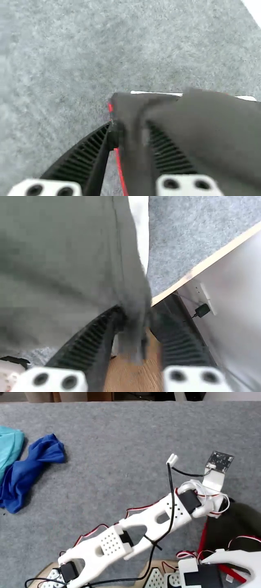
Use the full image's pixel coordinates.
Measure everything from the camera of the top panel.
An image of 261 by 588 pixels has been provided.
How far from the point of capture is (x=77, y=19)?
0.804ft

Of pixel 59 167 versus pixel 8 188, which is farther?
pixel 8 188

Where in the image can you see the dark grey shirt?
(204, 122)

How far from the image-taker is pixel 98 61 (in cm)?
23.8

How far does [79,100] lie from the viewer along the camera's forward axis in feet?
0.717

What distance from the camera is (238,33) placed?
326 millimetres

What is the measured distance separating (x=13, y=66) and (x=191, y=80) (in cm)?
23.1

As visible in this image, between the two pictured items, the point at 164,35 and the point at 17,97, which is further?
the point at 164,35

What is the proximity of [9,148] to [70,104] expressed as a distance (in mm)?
73

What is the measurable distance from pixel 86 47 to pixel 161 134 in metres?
0.169

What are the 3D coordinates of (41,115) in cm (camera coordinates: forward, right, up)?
(20.2, -9.2, -2.1)

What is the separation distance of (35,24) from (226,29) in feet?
0.984

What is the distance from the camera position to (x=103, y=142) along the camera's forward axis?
4.30 inches

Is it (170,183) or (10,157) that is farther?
(10,157)

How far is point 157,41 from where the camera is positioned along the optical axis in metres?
0.275

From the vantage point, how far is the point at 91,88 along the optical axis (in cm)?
22.7

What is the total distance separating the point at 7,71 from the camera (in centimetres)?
20.3

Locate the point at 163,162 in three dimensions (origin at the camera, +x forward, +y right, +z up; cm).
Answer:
(8.9, 1.8, -3.2)
